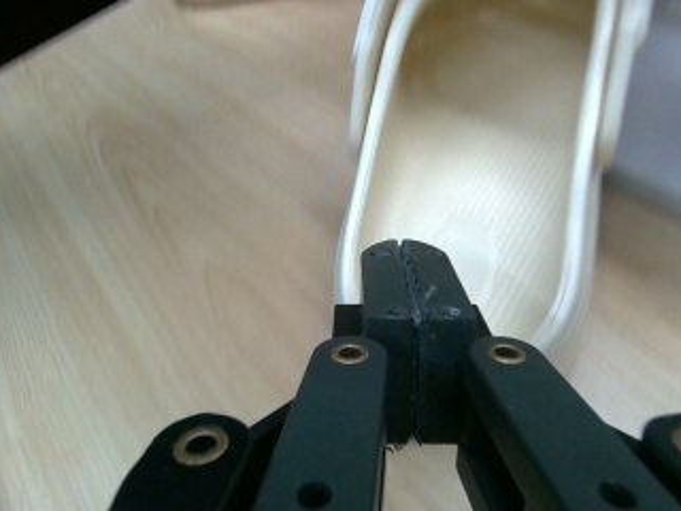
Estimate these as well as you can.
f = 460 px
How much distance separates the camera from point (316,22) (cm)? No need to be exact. about 34 cm
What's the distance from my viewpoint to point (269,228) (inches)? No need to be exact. about 9 in
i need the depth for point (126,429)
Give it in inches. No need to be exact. about 8 in
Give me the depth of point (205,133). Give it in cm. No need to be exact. about 29 cm
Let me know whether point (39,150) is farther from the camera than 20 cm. yes
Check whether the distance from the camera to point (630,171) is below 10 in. yes
